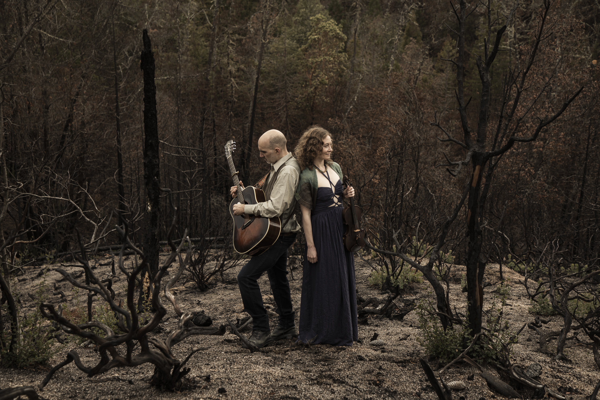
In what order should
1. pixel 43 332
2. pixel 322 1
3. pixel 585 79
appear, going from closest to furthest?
pixel 43 332 → pixel 585 79 → pixel 322 1

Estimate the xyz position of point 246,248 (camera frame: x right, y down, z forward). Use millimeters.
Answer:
(-440, 402, 3576)

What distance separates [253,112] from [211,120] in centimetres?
452

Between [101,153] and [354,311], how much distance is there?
13.0m

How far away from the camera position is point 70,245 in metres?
12.0

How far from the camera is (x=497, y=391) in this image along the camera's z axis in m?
2.80

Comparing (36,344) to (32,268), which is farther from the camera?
(32,268)

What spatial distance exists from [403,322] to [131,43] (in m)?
17.0

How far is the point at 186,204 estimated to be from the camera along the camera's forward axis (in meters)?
9.72

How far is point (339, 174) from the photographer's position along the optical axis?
3.91 m

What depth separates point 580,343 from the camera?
381 centimetres

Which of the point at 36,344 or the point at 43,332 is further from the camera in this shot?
the point at 43,332

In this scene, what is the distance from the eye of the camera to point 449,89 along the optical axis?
113ft

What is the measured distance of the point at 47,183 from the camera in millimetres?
9305

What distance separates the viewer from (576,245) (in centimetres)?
962

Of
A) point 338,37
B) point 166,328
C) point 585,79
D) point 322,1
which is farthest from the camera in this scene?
point 322,1

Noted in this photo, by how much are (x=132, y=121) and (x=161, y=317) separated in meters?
17.9

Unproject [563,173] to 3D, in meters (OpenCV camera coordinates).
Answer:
(11.21, -1.14, 18.44)

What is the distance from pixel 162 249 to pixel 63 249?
175 inches

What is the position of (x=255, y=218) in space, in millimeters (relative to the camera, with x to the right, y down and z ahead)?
(-367, 151, 3605)

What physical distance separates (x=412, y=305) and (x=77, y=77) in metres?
12.1

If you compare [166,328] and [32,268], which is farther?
[32,268]

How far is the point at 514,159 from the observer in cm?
1598
